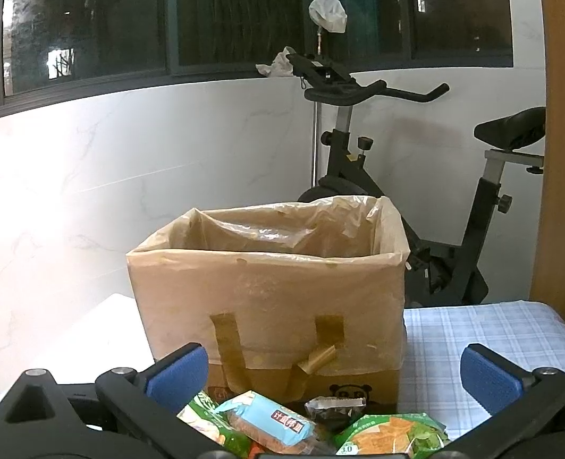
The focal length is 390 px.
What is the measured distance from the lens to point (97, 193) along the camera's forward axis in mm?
1239

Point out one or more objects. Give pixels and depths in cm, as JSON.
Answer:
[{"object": "white wall", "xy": [17, 194], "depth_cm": 105.9}]

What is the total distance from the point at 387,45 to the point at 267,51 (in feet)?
1.774

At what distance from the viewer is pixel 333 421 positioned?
0.390 meters

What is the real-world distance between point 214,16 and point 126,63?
1.464ft

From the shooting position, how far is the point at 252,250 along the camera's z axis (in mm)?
598

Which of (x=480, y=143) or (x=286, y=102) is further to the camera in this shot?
(x=286, y=102)

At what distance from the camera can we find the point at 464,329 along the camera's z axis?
593mm

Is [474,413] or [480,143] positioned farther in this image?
[480,143]

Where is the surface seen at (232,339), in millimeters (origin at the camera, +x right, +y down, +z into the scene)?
(-57, 120, 425)

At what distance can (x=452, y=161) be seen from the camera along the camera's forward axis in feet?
4.454

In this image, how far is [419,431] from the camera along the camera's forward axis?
0.314 metres

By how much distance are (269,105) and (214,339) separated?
4.525 feet

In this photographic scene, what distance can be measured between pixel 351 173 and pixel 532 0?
3.021 feet

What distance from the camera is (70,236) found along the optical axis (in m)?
1.191

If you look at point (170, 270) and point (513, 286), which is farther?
point (513, 286)

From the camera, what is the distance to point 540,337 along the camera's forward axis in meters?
0.526

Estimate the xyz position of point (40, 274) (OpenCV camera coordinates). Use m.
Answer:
(-0.801, 0.134, 1.128)
